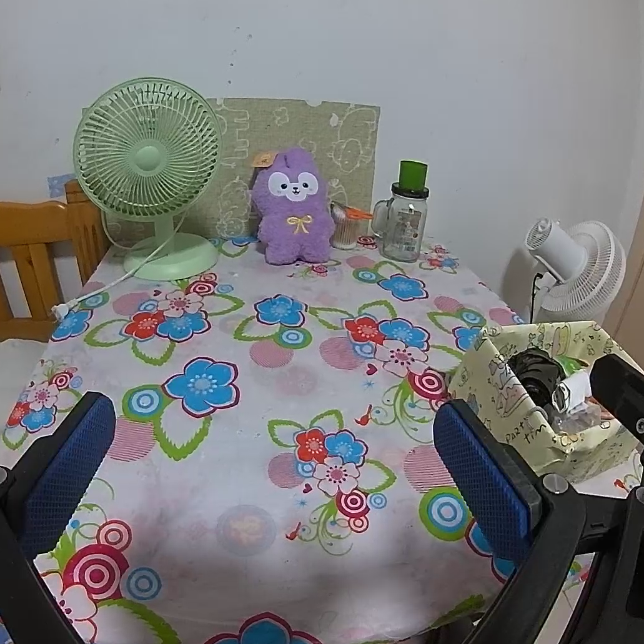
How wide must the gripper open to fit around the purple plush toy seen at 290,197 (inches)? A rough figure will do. Something like 5 in.
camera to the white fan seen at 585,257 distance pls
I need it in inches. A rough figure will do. Looks like 28 in.
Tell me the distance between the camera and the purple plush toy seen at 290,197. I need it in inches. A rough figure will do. That's 26 in.
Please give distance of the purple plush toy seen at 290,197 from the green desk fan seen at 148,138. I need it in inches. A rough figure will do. Approximately 11 in.
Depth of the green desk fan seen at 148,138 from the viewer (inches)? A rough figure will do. Its depth is about 19 in.
